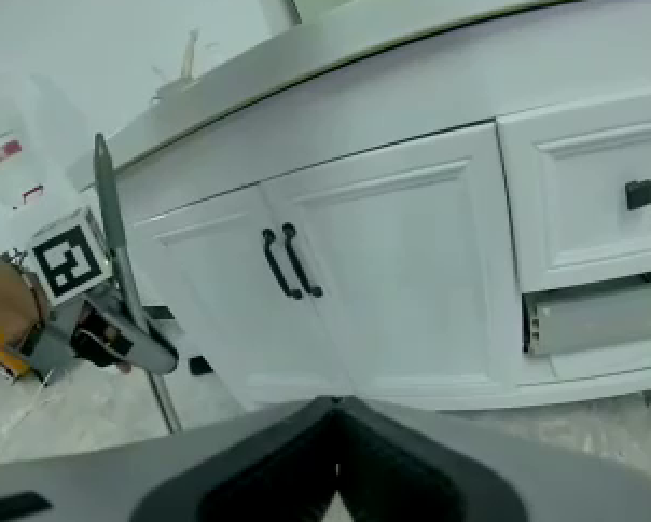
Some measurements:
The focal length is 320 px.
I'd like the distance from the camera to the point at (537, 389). 47.7 centimeters, roughly.
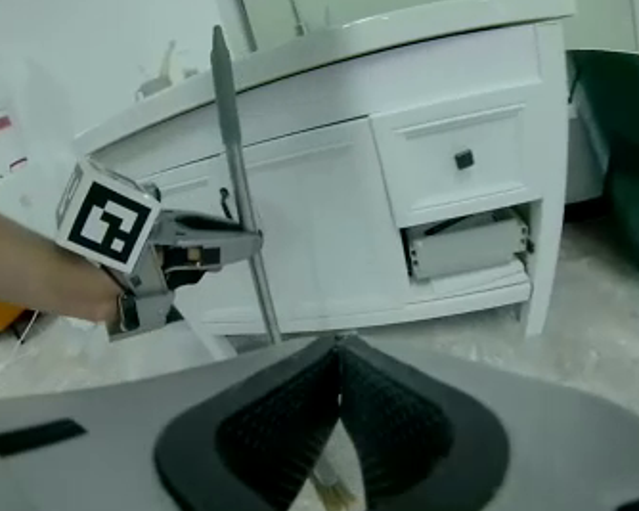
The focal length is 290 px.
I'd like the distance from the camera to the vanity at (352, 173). 49.3 centimeters, roughly.
